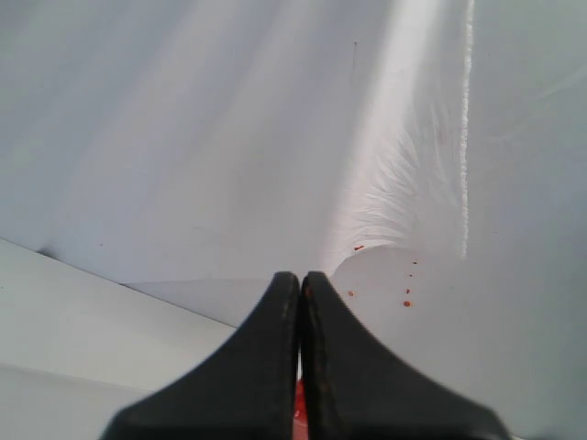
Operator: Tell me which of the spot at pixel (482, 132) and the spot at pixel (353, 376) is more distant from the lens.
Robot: the spot at pixel (482, 132)
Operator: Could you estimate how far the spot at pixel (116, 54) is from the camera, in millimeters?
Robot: 691 mm
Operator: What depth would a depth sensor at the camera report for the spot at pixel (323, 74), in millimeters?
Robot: 573 mm
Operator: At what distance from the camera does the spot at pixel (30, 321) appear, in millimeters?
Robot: 669 mm
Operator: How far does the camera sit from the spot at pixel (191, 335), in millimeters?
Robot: 722 mm
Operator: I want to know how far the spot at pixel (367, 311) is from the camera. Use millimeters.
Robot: 689 mm
